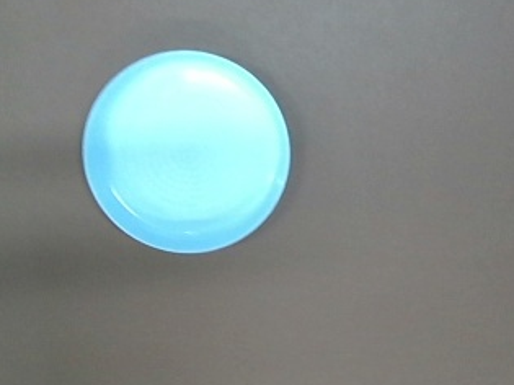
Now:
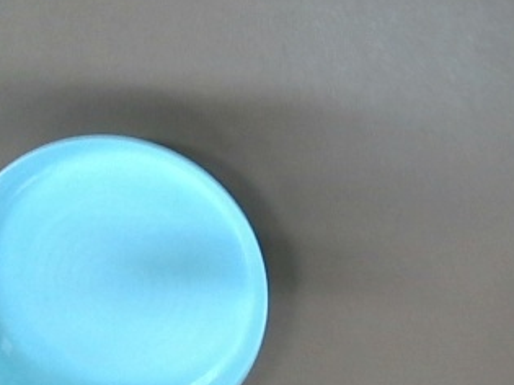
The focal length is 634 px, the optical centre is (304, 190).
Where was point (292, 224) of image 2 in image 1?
[296, 97]
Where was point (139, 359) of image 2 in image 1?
[209, 201]
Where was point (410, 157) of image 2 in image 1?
[363, 44]
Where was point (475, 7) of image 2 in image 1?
out of view
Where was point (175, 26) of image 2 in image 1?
out of view
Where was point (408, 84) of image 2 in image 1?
out of view
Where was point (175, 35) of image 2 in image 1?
out of view
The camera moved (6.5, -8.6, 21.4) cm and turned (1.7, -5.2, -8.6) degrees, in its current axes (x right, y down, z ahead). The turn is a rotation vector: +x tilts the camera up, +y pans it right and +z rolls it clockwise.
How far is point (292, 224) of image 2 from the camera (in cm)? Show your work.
In image 1: (296, 97)
Lens distortion: small
Without the rotation = (296, 97) rotated by (-1.7, 5.2, 8.6) degrees = (366, 120)
Disparity in y = 120 − 224 = -104 px
Pixels from centre = 120 − 190 = -70 px
Depth = (focal length × move down − pixels from centre × move ahead) ÷ disparity = (634 × (-8.6) − (-70) × 21.4) ÷ (-104) = (-5452.4 − (-1498)) ÷ (-104) = -3954.4 ÷ (-104) = 38.0 cm
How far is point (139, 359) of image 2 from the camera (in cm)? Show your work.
In image 1: (209, 201)
Lens distortion: small
Without the rotation = (209, 201) rotated by (-1.7, 5.2, 8.6) degrees = (265, 210)
Disparity in y = 210 − 359 = -149 px
Pixels from centre = 210 − 190 = 20 px
Depth = (focal length × move down − pixels from centre × move ahead) ÷ disparity = (634 × (-8.6) − 20 × 21.4) ÷ (-149) = (-5452.4 − 428) ÷ (-149) = -5880.4 ÷ (-149) = 39.5 cm
